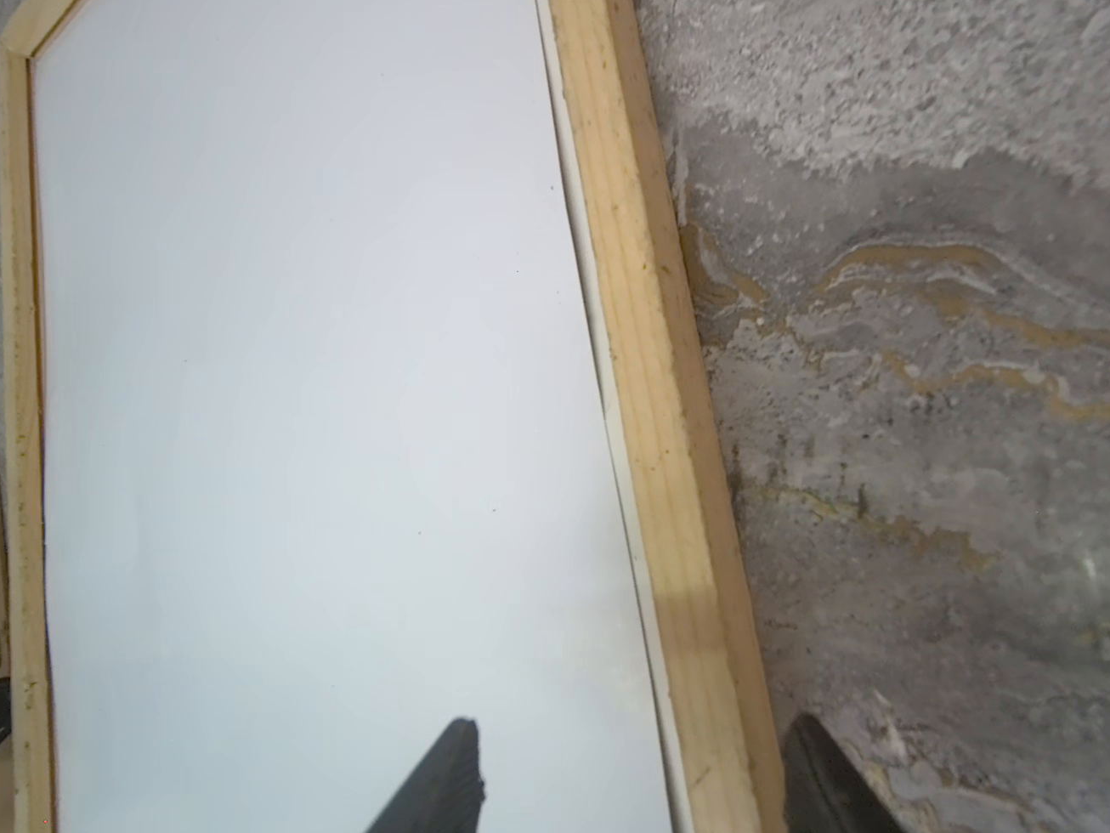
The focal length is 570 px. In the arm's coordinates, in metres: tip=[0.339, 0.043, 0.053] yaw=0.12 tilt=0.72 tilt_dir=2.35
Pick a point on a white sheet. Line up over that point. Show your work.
White sheet: at (297, 365)
Going straight down, the gripper lands at: (680, 699)
Offset right in the image: about -0.135 m
Offset up in the image: about 0.076 m
Image right, in the arm's axes = (cos(yaw), sin(yaw)) = (cos(0.12), sin(0.12)) = (0.993, 0.120)
Image up, in the arm's axes = (-sin(yaw), cos(yaw)) = (-0.120, 0.993)
Move = offset right * image right + offset up * image up = -0.135 * (0.993, 0.120) + 0.076 * (-0.120, 0.993) = (-0.143, 0.059) m
Target = tip + move = (0.339, 0.043) + (-0.143, 0.059) = (0.196, 0.102) m
Distance to move = sqrt((-0.143)^2 + 0.059^2) = 0.155 m
Lined up before the move (within 0.02 m)? 0.155 >= 0.02, so no
